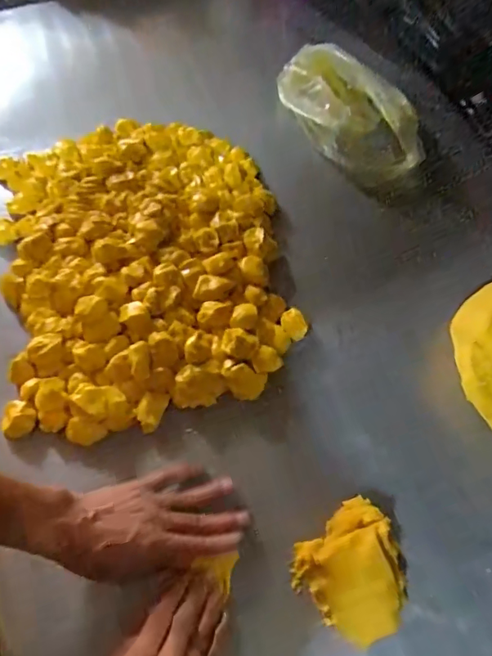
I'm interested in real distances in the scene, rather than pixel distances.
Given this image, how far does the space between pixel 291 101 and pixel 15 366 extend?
54.9cm

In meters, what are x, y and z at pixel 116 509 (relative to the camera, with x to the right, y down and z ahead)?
(-0.126, 0.176, 0.453)

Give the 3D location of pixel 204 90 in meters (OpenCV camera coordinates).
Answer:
(-0.119, -0.684, 1.345)

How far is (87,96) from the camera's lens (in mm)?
1110

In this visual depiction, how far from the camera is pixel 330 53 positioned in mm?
737

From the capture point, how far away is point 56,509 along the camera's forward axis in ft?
1.41

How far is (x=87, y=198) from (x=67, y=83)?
1.961 ft

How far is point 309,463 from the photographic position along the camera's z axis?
61.1 cm

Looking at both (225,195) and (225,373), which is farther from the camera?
(225,195)

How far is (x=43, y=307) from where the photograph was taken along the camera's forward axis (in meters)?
0.57

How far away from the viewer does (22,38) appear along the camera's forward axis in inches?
36.90

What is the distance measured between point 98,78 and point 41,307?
75.0 centimetres

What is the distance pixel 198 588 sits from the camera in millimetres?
446

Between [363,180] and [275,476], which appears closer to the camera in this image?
[275,476]

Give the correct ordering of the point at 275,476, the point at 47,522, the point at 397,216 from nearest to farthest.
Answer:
the point at 47,522 → the point at 275,476 → the point at 397,216

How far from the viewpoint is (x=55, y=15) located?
2.941 ft

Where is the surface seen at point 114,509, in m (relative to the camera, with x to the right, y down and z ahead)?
(-0.127, 0.175, 0.453)

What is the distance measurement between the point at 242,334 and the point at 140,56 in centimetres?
98.2

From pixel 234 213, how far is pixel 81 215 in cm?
20.7

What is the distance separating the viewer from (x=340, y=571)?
43.9cm

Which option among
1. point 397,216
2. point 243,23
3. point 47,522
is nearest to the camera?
point 47,522

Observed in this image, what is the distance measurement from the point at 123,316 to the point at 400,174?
0.45 m

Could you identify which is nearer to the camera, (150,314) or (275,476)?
(150,314)
